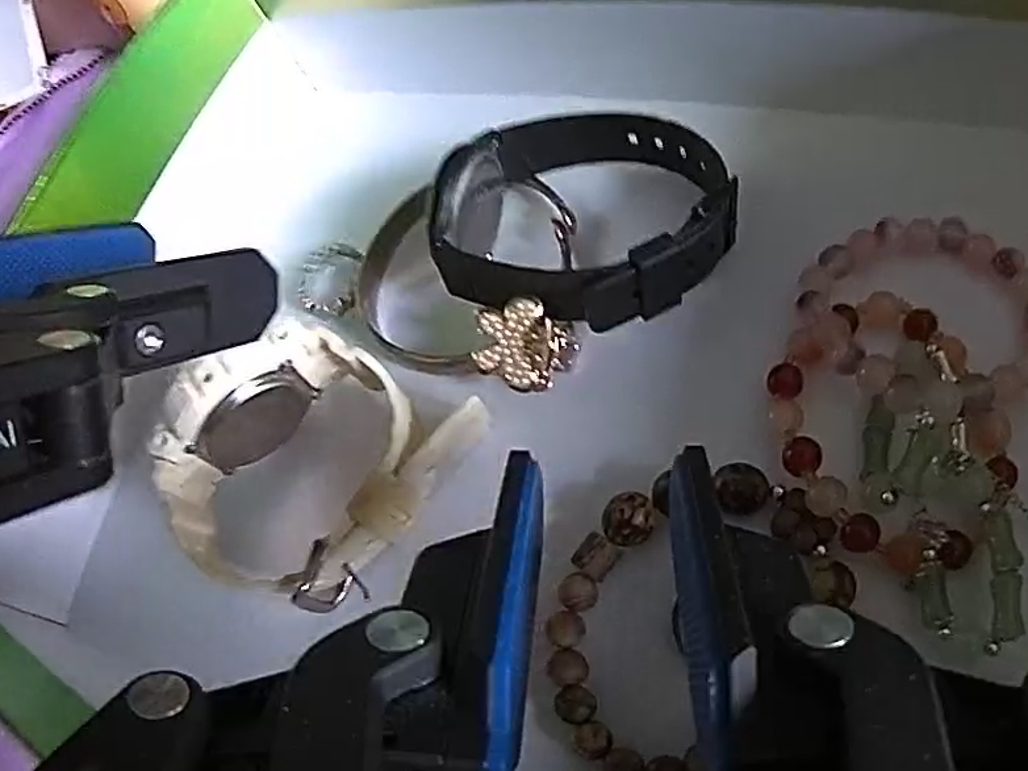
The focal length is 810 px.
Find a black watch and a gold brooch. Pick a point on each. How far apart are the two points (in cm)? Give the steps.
Black watch: pixel (650, 283), depth ~ 17.6 cm
Gold brooch: pixel (533, 348), depth ~ 17.6 cm
Gap in the image plane ~ 2.9 cm
Depth gap = 17.6 - 17.6 = 0.0 cm
Total distance = sqrt(gap in the image plane**2 + depth gap**2) = sqrt(2.9**2 + 0.0**2) = 2.9 cm
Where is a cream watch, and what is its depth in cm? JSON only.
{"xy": [233, 408], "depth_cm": 16.7}
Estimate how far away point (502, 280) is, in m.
0.177
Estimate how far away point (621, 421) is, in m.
0.178
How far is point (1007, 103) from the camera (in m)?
0.184
